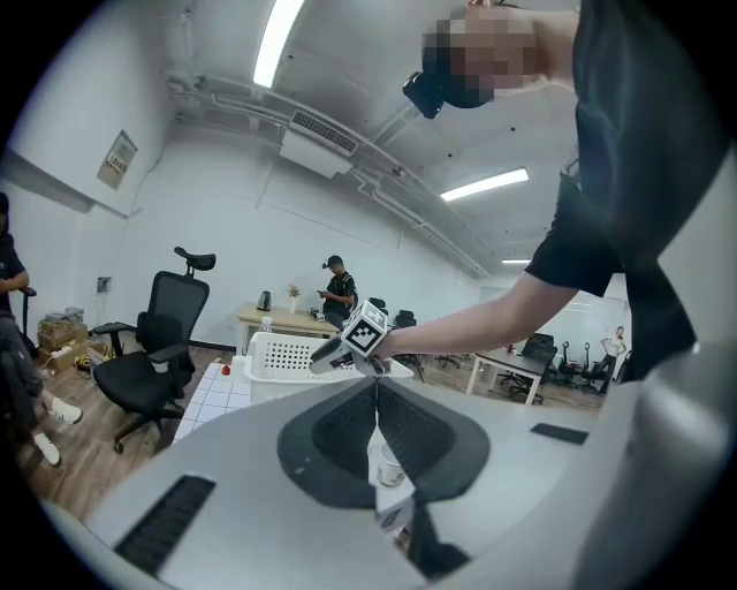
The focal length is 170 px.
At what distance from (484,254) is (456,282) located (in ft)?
5.300

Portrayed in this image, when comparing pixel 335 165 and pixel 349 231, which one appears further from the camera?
pixel 349 231

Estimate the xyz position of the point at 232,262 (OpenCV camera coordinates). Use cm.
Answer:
(-182.9, -43.0, 193.0)

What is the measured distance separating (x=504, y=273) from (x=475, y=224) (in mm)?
2138

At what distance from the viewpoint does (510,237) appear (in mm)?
4142

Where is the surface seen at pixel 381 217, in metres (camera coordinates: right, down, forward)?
(0.224, -1.536, 3.276)

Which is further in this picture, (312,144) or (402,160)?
(402,160)

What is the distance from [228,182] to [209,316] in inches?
72.01

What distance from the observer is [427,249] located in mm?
4094

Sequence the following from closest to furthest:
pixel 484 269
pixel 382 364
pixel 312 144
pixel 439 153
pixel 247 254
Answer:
pixel 382 364 < pixel 312 144 < pixel 247 254 < pixel 439 153 < pixel 484 269

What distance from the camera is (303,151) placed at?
183.7 cm

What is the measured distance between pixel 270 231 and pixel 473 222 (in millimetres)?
4694

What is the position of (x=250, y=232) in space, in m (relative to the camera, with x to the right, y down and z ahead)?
(-1.634, -0.852, 2.027)

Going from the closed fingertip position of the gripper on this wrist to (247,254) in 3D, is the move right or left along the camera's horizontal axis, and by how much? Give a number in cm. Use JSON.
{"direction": "left", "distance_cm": 167.2}

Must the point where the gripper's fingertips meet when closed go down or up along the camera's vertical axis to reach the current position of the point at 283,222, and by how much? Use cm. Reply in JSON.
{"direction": "up", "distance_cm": 109.8}

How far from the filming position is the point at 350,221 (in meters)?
2.892

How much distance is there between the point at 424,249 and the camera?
4.017m

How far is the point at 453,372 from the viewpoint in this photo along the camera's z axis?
10.594ft

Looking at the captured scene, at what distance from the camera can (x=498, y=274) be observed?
502.1 cm

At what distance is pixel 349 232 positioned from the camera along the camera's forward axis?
2896 mm

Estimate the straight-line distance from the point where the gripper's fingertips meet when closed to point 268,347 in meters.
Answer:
0.438

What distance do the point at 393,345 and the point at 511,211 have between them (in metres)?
4.607

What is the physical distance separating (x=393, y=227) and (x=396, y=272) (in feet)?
3.086

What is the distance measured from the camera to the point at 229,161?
1.680m

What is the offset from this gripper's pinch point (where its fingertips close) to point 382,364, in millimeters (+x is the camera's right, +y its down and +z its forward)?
(20, 106, 269)

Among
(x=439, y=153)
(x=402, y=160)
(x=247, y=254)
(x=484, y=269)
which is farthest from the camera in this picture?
(x=484, y=269)

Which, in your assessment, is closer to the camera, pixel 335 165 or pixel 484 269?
pixel 335 165
